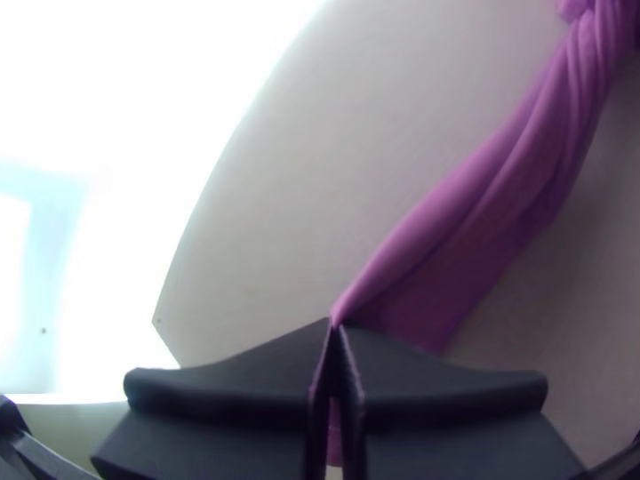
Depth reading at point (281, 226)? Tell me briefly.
I'd estimate 359 mm.
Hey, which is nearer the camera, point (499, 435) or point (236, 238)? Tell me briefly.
That's point (499, 435).
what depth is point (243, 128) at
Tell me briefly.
Depth: 439 mm.
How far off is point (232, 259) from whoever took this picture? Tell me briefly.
It's about 392 mm away.
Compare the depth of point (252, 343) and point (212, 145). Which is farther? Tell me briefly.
The more distant is point (212, 145).
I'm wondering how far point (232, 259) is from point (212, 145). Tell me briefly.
Best guess: 295 mm.
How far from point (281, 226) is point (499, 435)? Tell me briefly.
Roughly 336 mm in a straight line.
